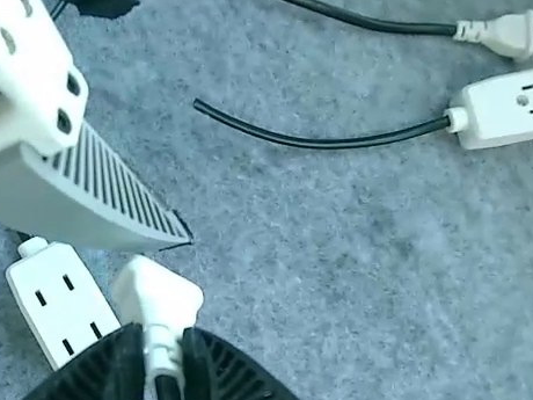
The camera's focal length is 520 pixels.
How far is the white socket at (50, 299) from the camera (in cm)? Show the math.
Physical size ~ 2.8 cm
Edge pixels: (24, 316), (90, 276)
Size in pixels = sqrt((90 - 24)**2 + (316 - 276)**2) = 77 px
Depth = focal length * physical size / size in pixels = 520 * 2.8 / 77 = 18.9 cm
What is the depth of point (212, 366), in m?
0.112
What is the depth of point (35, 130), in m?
0.099
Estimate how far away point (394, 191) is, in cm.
24.5
